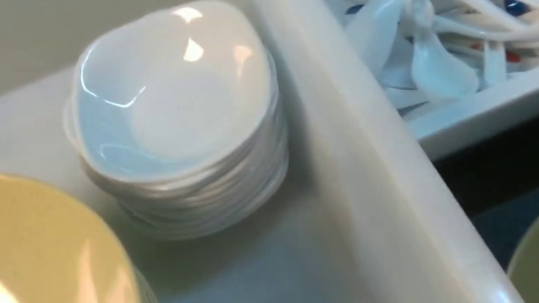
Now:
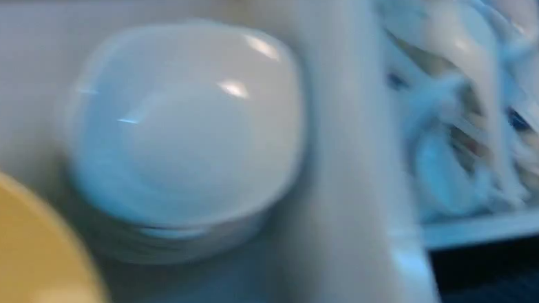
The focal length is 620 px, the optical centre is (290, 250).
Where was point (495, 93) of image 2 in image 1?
out of view
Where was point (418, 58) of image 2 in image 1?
out of view
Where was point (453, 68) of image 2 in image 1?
out of view
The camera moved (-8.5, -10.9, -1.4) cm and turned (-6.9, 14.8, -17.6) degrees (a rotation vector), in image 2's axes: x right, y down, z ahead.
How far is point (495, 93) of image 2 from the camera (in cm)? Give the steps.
In image 1: out of view, so can't triangulate
Estimated depth ≈ 45.1 cm
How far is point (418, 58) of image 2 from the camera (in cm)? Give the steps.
In image 1: out of view, so can't triangulate
Estimated depth ≈ 46.6 cm
